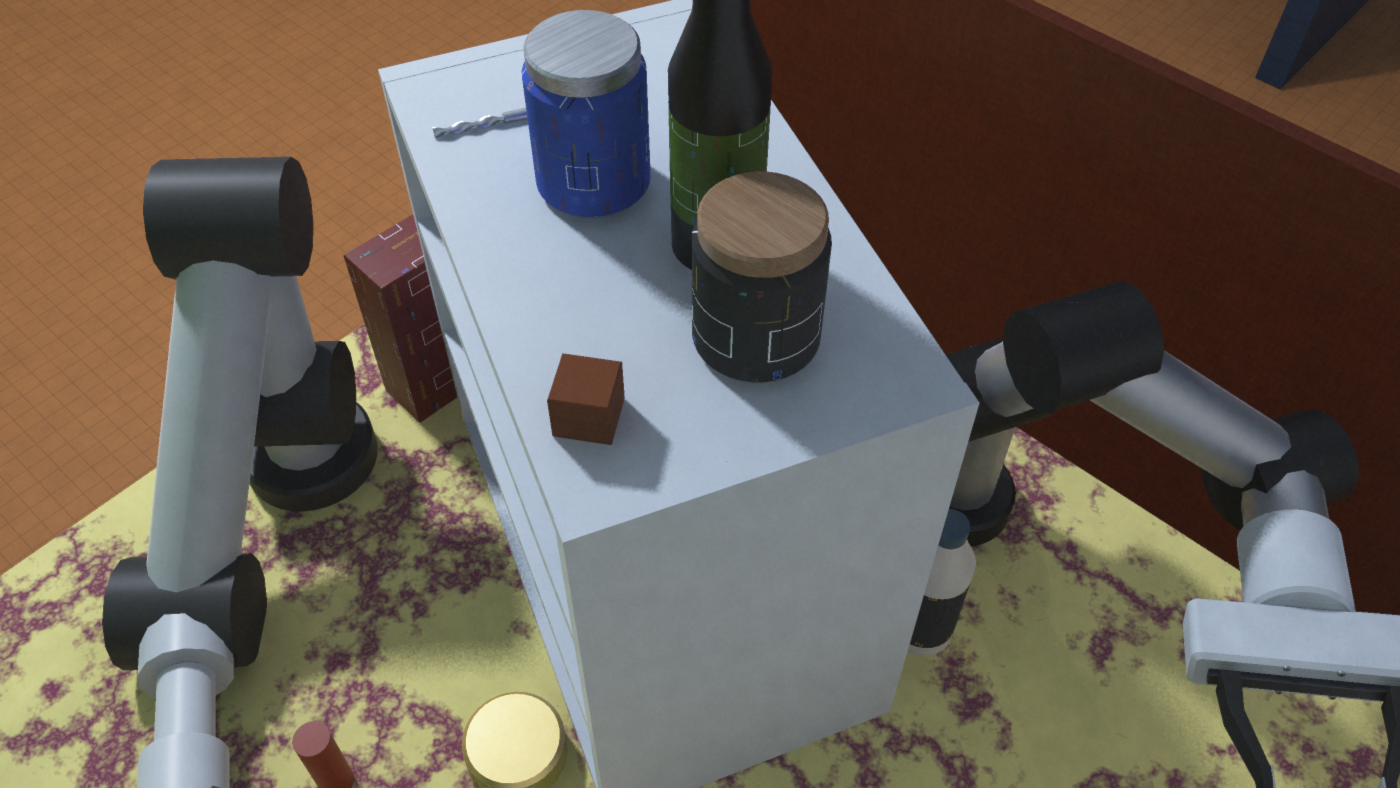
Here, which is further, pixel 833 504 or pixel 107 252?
pixel 107 252

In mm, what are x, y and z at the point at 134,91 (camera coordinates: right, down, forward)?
(-1222, -654, 2708)

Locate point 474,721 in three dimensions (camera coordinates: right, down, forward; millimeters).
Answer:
(-188, 272, 1042)

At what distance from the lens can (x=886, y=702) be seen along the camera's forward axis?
1064mm

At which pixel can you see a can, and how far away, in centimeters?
(515,742), 103.1 centimeters

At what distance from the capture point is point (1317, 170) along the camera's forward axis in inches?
46.48

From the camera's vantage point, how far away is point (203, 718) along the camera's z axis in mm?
1002

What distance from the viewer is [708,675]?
88.5 centimetres

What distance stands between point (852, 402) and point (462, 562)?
556 mm

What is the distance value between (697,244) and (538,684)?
0.543 metres

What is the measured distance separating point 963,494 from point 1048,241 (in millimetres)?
452

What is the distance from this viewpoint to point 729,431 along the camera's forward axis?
28.72 inches

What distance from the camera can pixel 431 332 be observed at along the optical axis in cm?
120.6

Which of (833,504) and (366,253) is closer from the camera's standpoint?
(833,504)

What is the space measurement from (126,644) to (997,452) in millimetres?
762

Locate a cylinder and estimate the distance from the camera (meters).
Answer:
(322, 756), 0.977 meters

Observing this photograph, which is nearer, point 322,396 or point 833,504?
point 833,504

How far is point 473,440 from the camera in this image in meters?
1.244

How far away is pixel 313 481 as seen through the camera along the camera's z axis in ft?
3.906
